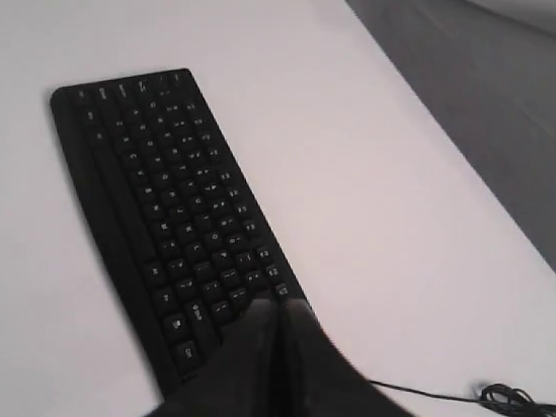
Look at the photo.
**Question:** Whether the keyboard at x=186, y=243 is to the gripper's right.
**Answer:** nope

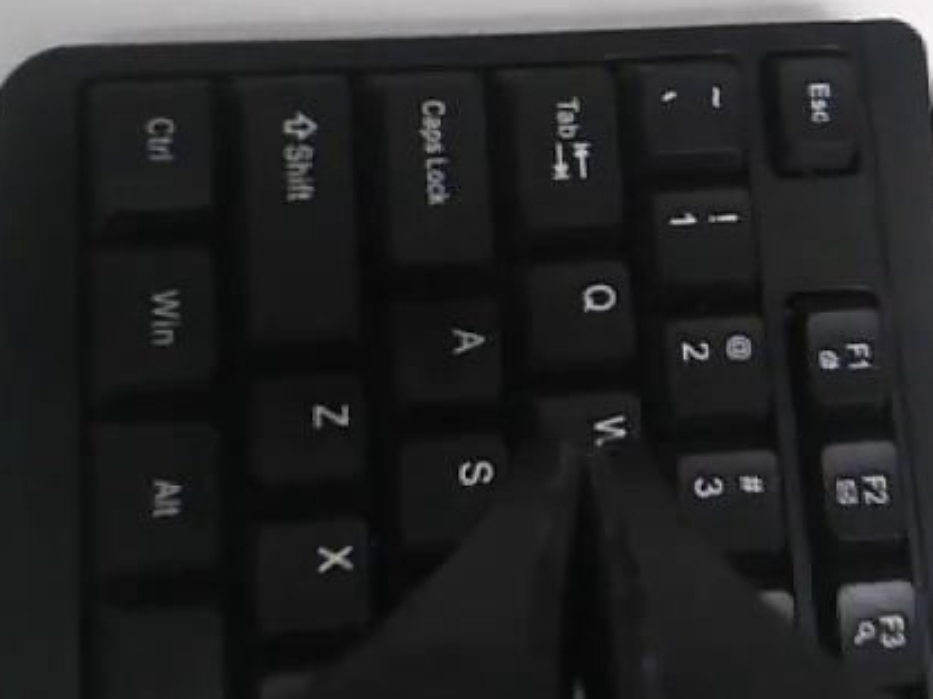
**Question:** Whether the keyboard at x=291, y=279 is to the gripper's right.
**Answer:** nope

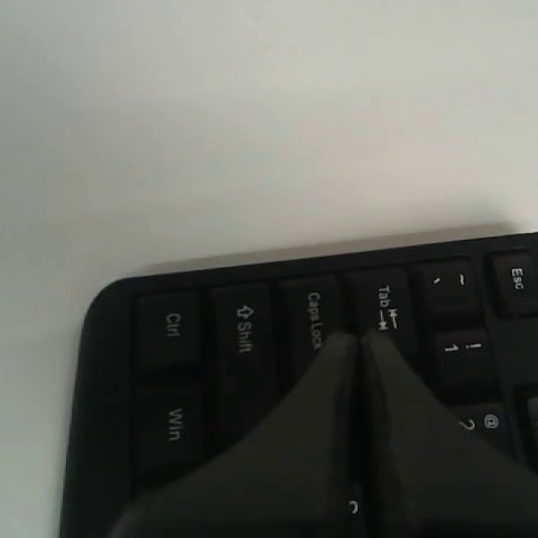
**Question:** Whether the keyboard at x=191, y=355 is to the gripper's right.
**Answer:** nope

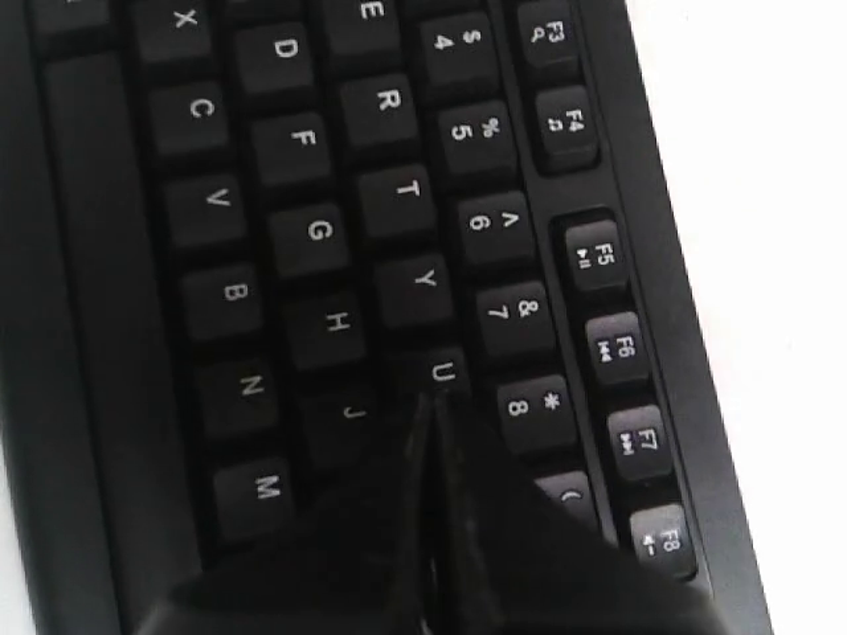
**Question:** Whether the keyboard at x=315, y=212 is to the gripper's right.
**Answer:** nope

